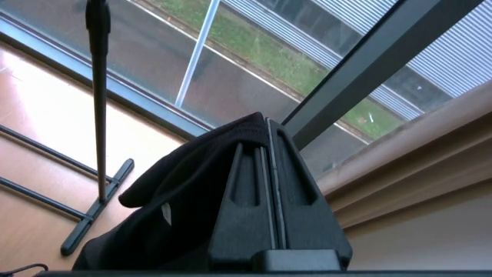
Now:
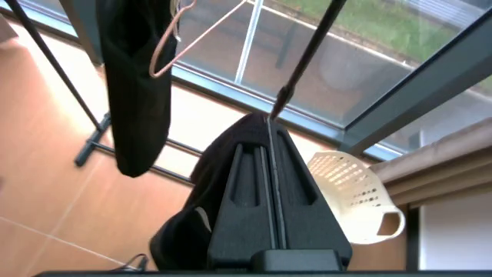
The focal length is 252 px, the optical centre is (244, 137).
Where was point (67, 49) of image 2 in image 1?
out of view
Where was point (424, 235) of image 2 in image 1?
out of view
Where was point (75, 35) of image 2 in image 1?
out of view
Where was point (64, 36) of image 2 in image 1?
out of view
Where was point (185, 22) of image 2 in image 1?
hidden
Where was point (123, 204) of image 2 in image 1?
out of view
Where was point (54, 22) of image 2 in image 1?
out of view
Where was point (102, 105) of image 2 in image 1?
out of view
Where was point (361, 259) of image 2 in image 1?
out of view
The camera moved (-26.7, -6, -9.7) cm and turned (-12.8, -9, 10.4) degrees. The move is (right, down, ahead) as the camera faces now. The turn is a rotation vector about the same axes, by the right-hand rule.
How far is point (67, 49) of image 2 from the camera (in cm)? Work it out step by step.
Same point in image 1: out of view, so can't triangulate
Estimated depth ≈ 133.2 cm
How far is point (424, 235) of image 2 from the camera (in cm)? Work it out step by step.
Same point in image 1: out of view, so can't triangulate
Estimated depth ≈ 119.2 cm
